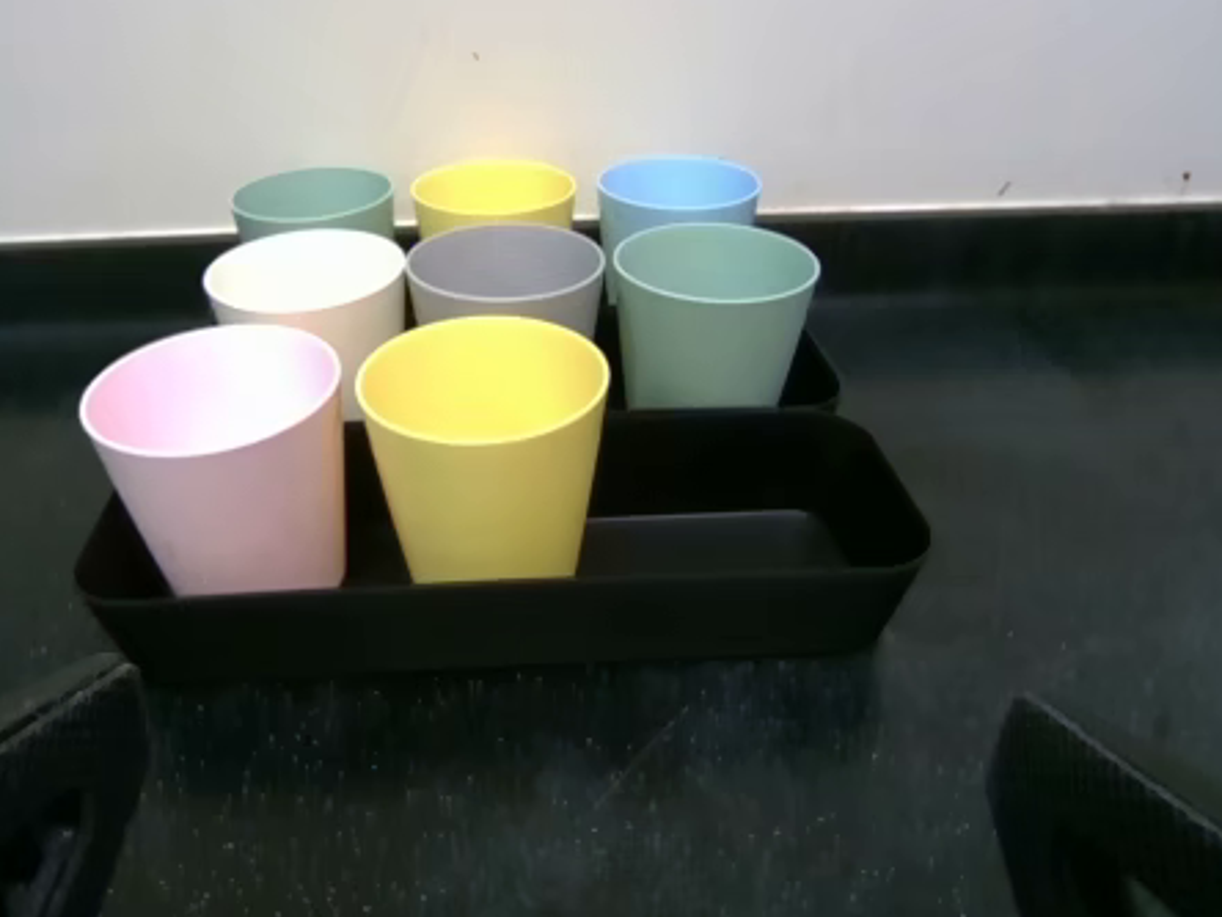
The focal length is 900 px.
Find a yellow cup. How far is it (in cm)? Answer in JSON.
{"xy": [483, 386], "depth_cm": 30.5}
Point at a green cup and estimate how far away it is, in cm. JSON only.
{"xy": [681, 262], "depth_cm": 38.3}
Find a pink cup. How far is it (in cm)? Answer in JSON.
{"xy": [207, 414], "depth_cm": 30.2}
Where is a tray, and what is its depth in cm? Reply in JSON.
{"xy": [752, 549], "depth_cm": 33.6}
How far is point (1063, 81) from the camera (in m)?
0.463
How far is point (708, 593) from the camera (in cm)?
26.9
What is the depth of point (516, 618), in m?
0.272
